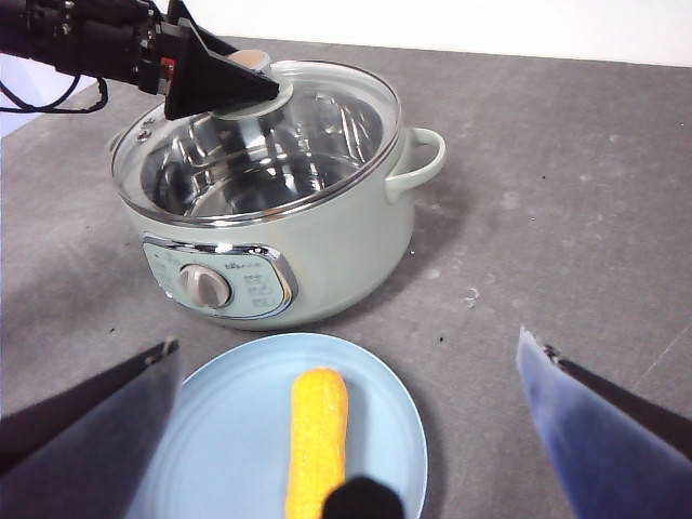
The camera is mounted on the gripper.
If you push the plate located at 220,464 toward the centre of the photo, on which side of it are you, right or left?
Left.

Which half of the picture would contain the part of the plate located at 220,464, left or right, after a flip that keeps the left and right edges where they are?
Left.

